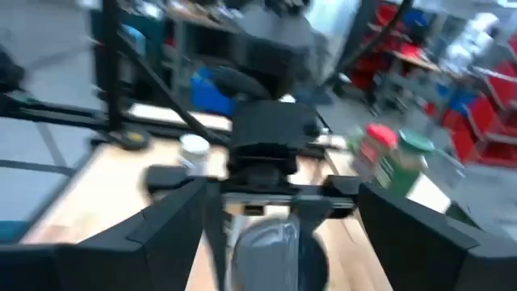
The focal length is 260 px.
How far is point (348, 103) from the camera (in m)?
4.49
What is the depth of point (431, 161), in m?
3.13
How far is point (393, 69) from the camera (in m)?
3.92
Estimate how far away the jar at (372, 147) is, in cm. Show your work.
True size ≈ 8.9 cm
Edges: (354, 171), (387, 128)
Size in the image = sqrt((387 - 354)^2 + (171 - 128)^2) = 54 px
Depth = focal length * true size / size in the image = 260 * 8.9 / 54 = 42.9 cm
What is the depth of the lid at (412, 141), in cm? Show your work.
True size ≈ 4.6 cm
Edges: (400, 137), (434, 148)
Size in the image = sqrt((434 - 400)^2 + (148 - 137)^2) = 36 px
Depth = focal length * true size / size in the image = 260 * 4.6 / 36 = 33.2 cm
